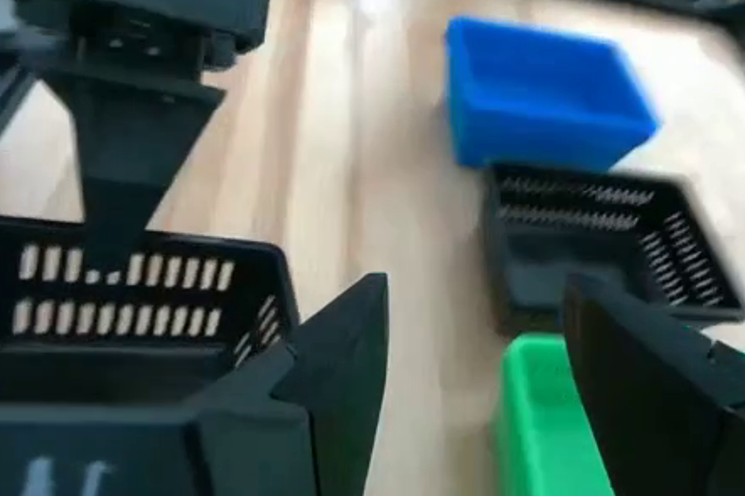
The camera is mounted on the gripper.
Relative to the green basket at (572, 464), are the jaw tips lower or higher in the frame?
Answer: The jaw tips are higher in the frame.
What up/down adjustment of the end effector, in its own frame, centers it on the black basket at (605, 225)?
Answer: The TCP, moving up or down in the end effector's frame to center on the black basket at (605, 225), needs to go 10.1 cm down.
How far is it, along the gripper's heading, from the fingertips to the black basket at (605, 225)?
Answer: Measured along the approach axis, the fingertips are short of the black basket at (605, 225) by 27.0 cm.
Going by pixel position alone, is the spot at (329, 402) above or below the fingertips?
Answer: In the photo, the spot at (329, 402) is below the fingertips.
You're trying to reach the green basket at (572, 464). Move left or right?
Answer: The green basket at (572, 464) lies to the gripper's right.
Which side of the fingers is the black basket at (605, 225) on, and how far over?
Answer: The lateral offset of the black basket at (605, 225) from the gripper fingertips is 12.8 cm to the right.
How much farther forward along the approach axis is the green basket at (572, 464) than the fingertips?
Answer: Only counting the approach direction, the green basket at (572, 464) is forward of the fingertip plane by 12.3 cm.
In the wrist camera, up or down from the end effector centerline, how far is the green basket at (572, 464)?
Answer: Relative to where the jaws point in the wrist view, the green basket at (572, 464) is 17.5 cm down.
